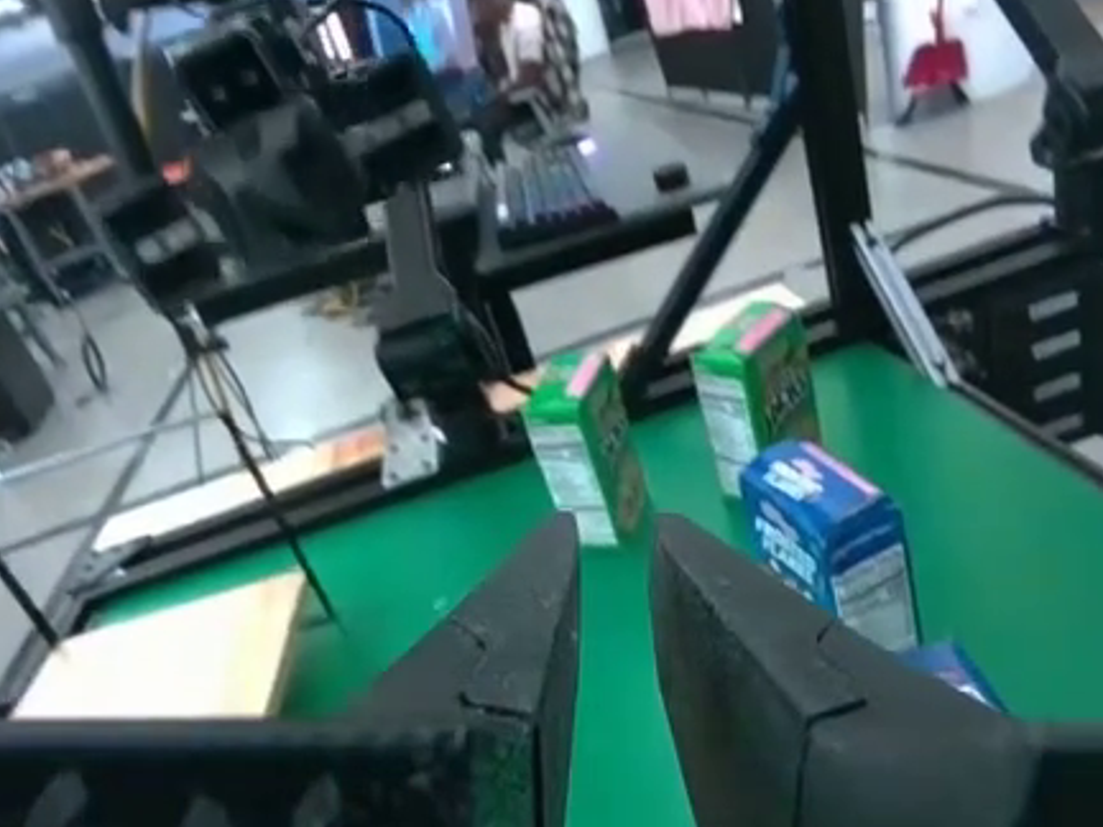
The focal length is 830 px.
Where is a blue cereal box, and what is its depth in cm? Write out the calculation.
Position in the image: (828, 527)
Endpoints: (744, 470), (912, 595)
Apparent size = √((912 − 744)² + (595 − 470)²) = 209 px
Actual size ≈ 9.1 cm
Distance from the camera = focal length × actual size ÷ apparent size = 830 × 9.1 ÷ 209 = 36.1 cm
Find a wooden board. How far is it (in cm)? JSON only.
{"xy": [187, 662], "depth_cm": 53.6}
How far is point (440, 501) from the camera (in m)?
0.70
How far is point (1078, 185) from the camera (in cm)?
72.6
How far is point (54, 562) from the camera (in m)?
2.74
